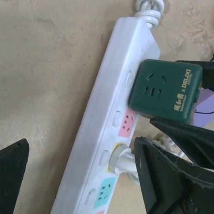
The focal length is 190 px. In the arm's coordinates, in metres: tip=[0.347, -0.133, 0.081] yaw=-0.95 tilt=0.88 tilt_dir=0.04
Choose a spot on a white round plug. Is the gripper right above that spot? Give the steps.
White round plug: at (121, 162)
Where the gripper would land: (50, 123)
Gap right in the image ~ 0.056 m
Gap up in the image ~ -0.038 m
Image right, in the arm's axes = (cos(yaw), sin(yaw)) = (cos(-0.95), sin(-0.95)) = (0.582, -0.813)
Image up, in the arm's axes = (-sin(yaw), cos(yaw)) = (0.813, 0.582)
Move = gap right * image right + gap up * image up = 0.056 * (0.582, -0.813) + (-0.038) * (0.813, 0.582) = (0.002, -0.068) m
Target = tip + move = (0.347, -0.133) + (0.002, -0.068) = (0.349, -0.201) m
Length of the move = sqrt(0.002**2 + (-0.068)**2) = 0.068 m
Lined up (within 0.02 m)? 0.068 >= 0.02, so no
